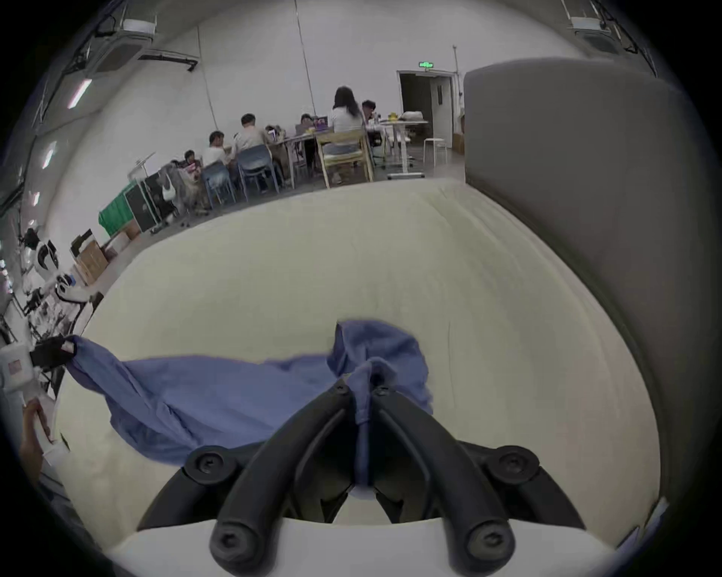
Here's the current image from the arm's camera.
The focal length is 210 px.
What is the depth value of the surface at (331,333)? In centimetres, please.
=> 31.9 cm
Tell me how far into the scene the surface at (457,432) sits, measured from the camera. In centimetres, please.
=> 19.2 cm
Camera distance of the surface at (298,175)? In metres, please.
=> 3.264 m
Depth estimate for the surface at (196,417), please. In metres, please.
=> 0.153 m
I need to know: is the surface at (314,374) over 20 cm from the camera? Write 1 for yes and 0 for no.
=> 1
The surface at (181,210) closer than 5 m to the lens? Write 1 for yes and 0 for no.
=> 1
